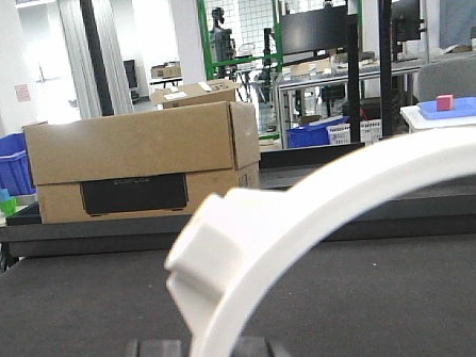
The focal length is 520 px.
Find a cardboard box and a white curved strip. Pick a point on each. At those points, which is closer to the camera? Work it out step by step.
Cardboard box: pixel (141, 165), depth ≈ 107.3 cm
White curved strip: pixel (268, 229), depth ≈ 8.5 cm
Comparison: 8.5 < 107.3
Closer to the camera: white curved strip
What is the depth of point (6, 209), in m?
1.701
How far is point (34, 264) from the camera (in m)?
1.164
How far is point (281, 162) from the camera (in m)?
1.569
